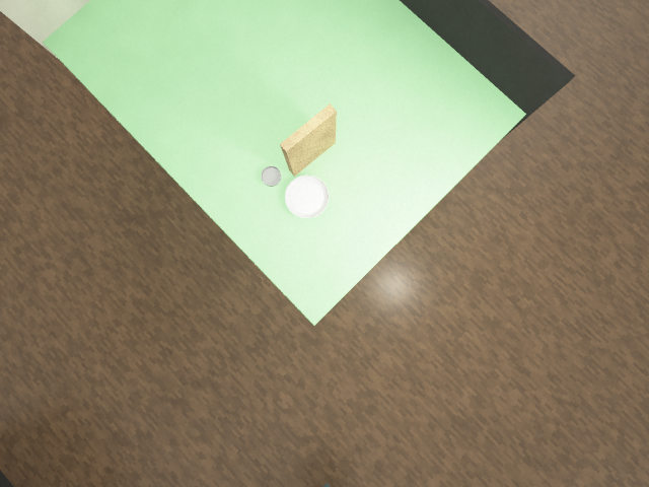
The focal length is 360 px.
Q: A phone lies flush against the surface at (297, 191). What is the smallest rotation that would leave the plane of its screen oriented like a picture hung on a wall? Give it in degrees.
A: 89
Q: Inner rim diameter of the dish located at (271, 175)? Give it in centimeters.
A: 6.1
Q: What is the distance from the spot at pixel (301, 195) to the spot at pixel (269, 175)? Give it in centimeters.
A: 12.3
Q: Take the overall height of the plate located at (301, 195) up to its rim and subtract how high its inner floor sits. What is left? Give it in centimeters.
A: 1.2
